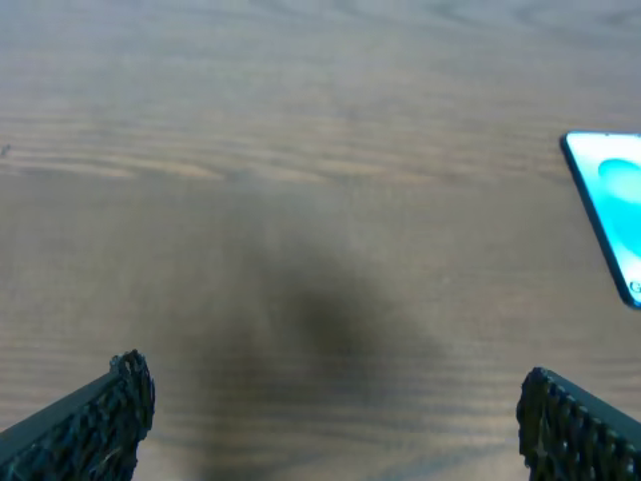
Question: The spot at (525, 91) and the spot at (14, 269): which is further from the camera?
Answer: The spot at (525, 91).

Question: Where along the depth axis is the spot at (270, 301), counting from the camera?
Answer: ~0.264 m.

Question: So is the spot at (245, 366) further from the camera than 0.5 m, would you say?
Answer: No.

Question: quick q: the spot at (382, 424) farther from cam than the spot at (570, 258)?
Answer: No.

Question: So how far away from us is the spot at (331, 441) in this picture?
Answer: ~0.222 m.

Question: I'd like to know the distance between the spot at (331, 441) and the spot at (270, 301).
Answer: ~0.087 m.

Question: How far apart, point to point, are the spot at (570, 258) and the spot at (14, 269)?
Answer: ~0.359 m.

